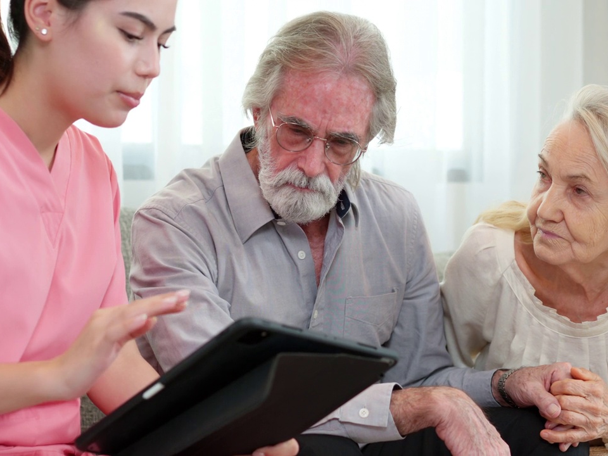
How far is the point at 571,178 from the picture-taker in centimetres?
168

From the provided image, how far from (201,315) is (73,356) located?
0.51 m

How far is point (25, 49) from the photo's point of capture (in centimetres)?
112

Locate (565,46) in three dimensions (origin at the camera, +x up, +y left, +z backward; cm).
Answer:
(71, -102, -312)

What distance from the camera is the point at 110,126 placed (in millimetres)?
1145

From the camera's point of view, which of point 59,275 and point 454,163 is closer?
point 59,275

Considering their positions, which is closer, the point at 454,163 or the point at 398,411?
the point at 398,411

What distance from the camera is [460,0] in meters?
2.93

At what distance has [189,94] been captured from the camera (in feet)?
8.42

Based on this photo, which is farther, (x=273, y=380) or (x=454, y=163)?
(x=454, y=163)

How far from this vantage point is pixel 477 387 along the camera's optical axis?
5.65ft

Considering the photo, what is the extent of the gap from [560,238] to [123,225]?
104 centimetres

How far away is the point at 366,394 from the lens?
1510mm

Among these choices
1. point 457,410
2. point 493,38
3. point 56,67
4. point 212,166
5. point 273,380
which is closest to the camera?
point 273,380

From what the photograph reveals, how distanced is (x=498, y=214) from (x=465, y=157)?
1.14m

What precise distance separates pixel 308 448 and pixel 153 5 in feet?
2.66

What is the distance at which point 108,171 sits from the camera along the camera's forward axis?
1.34m

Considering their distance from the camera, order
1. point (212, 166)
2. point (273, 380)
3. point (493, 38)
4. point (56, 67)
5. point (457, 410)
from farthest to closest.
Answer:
point (493, 38)
point (212, 166)
point (457, 410)
point (56, 67)
point (273, 380)

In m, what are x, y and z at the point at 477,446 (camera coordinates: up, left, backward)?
(-0.38, -0.30, -1.39)

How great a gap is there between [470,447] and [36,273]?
0.79 m

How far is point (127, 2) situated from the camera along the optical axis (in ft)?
3.52

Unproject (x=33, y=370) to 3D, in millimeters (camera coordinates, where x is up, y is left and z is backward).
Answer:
(-173, 330, -979)

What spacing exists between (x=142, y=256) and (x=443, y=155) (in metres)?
1.65
